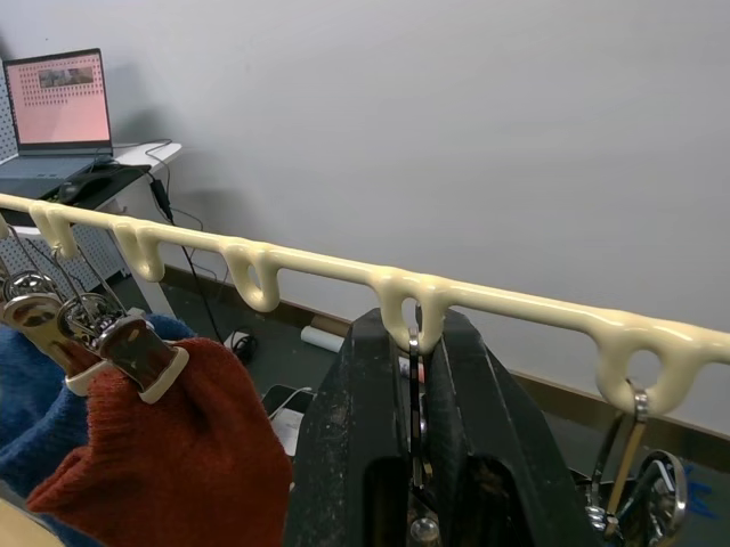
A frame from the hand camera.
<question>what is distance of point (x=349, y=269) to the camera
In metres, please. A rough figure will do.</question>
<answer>Depth: 0.09 metres.</answer>
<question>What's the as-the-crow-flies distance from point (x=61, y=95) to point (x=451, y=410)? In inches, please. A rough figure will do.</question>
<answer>My estimate is 47 inches.</answer>
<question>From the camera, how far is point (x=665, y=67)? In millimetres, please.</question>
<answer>About 539 millimetres from the camera.</answer>
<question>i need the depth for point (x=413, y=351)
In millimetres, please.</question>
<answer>80 millimetres.</answer>
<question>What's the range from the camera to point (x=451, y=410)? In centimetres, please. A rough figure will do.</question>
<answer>Estimated at 7 centimetres.</answer>
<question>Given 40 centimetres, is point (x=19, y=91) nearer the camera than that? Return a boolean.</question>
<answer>false</answer>
